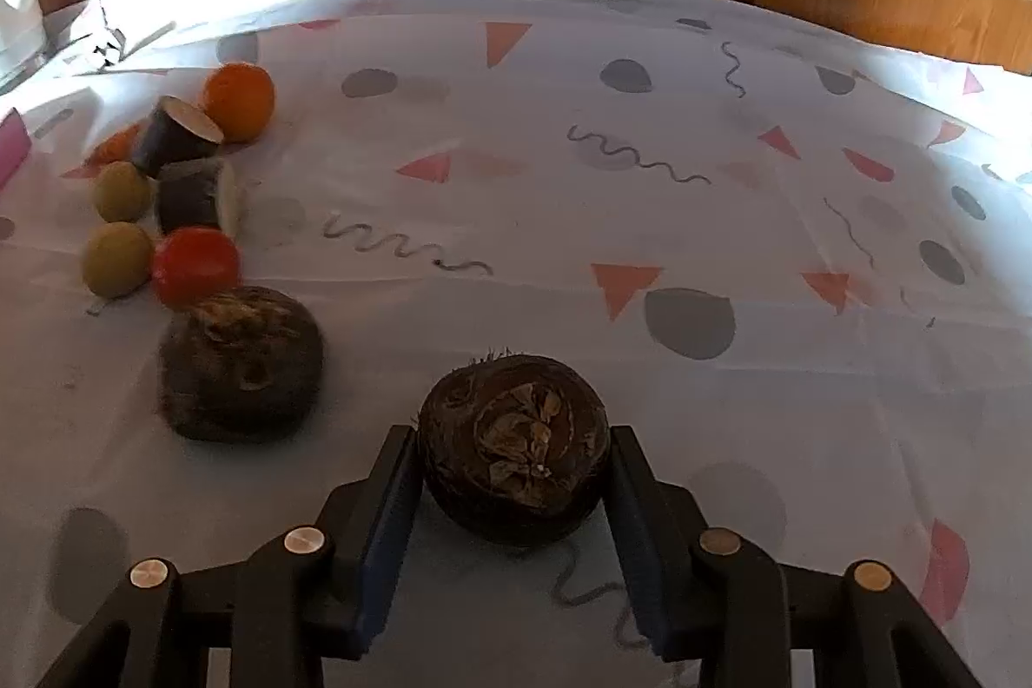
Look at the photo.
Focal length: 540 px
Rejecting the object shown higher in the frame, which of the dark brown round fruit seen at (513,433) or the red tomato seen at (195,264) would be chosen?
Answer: the dark brown round fruit
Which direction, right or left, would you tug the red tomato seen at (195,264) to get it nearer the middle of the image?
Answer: right
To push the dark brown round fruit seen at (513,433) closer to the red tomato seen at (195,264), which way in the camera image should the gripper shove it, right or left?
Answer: left
